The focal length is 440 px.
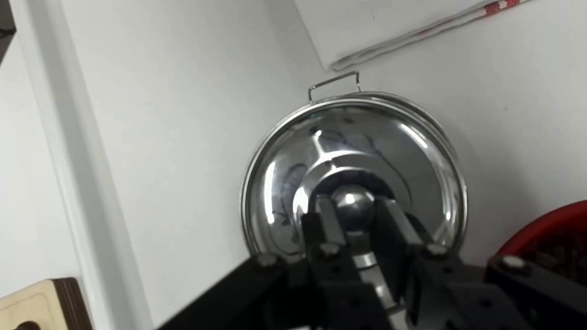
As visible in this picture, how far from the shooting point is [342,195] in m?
0.182

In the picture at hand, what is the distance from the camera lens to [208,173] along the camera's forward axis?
0.300m

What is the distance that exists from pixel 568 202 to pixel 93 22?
35.2cm

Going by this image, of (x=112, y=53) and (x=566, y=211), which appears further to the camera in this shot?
(x=112, y=53)

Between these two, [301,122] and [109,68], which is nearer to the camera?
[301,122]

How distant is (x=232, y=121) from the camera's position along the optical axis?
306mm

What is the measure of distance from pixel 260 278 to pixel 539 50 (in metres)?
0.279

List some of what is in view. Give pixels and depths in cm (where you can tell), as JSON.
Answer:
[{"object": "red bowl", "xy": [512, 246], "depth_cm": 22.9}, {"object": "wire handle", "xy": [334, 79]}]

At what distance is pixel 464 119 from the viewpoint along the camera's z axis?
0.298 meters

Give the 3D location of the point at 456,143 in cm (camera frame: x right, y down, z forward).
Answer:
(10.7, -1.4, 29.5)

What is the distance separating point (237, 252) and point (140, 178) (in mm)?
86

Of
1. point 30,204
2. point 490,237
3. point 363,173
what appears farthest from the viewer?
point 30,204

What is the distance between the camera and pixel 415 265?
0.429 feet

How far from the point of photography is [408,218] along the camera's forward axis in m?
0.167

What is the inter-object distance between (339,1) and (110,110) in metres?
0.179

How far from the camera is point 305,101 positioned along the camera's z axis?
306 mm

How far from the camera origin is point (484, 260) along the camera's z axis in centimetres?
27.9

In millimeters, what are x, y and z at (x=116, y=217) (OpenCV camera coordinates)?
(-122, 36, 295)
